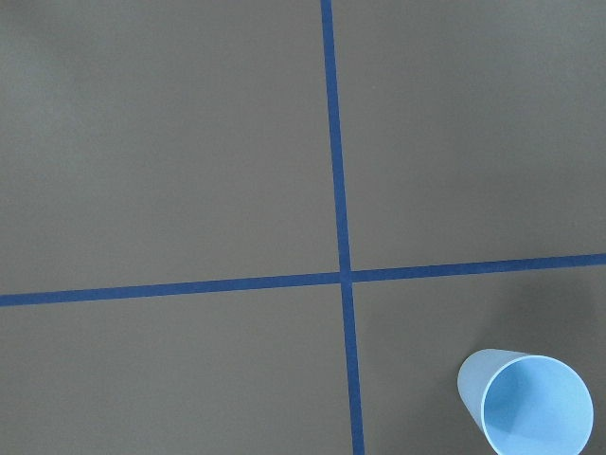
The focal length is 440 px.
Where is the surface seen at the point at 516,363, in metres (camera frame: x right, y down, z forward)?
(0.182, 0.114, 0.374)

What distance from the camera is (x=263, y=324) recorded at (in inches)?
15.43

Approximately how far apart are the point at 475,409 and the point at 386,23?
1.116 feet

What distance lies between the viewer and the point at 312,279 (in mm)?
394

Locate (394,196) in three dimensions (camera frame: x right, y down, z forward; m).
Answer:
(0.083, -0.030, 0.398)

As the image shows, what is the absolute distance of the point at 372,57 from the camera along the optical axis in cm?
40.9

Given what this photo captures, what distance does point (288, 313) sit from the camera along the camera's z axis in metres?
0.392

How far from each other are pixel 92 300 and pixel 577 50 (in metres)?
0.500

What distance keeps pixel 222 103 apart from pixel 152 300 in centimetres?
19.1

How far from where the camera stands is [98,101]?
1.351 feet

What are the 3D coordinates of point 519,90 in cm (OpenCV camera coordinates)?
(19.8, -12.7, 40.3)

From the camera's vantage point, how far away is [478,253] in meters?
0.392

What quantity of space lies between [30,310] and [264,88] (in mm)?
294

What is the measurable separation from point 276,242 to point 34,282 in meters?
0.223

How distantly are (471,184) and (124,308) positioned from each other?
33.2 centimetres

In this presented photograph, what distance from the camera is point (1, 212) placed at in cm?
40.5

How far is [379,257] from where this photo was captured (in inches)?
15.52

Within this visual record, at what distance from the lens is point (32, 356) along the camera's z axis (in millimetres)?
395
